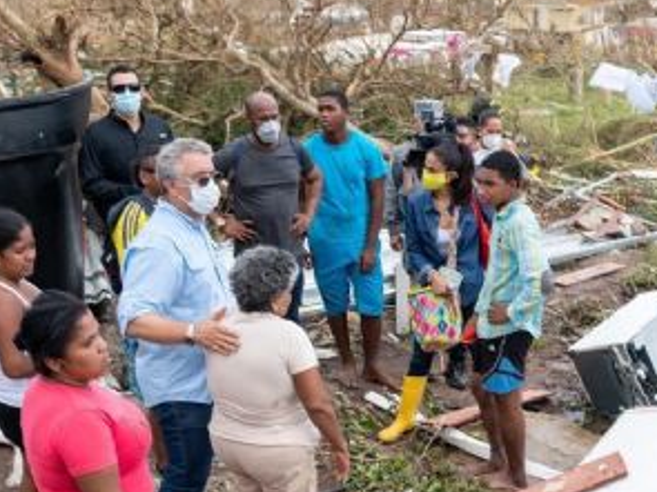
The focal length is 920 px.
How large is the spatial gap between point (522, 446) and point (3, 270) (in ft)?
8.90

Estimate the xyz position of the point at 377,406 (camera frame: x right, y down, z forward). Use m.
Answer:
(0.31, 1.01, 5.76)

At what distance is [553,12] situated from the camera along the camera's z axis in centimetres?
2120

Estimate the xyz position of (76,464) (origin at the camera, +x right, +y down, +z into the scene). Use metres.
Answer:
(-0.65, 0.57, 2.47)

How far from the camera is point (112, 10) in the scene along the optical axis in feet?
30.8

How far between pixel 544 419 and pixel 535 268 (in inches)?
73.9

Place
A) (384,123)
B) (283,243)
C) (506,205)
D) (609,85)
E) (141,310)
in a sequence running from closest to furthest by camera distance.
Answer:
(141,310), (506,205), (283,243), (384,123), (609,85)

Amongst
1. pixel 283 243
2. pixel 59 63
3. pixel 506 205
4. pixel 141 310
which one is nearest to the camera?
pixel 141 310

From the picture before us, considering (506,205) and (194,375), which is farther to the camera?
(506,205)

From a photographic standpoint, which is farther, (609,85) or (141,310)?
(609,85)

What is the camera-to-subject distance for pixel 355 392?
595 centimetres

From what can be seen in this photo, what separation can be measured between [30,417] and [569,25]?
20.4 meters

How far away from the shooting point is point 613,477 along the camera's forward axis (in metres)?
3.63

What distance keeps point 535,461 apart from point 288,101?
520 cm

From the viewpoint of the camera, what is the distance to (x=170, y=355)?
347cm

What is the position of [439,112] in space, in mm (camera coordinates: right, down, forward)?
(965, -1150, 7847)

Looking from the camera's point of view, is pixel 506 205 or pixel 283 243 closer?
pixel 506 205

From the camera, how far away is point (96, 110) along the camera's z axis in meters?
7.31

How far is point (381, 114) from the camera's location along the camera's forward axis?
416 inches

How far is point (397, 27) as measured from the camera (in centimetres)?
1079

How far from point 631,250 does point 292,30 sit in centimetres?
427

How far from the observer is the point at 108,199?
5.19 metres

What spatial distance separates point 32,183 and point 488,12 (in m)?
8.96
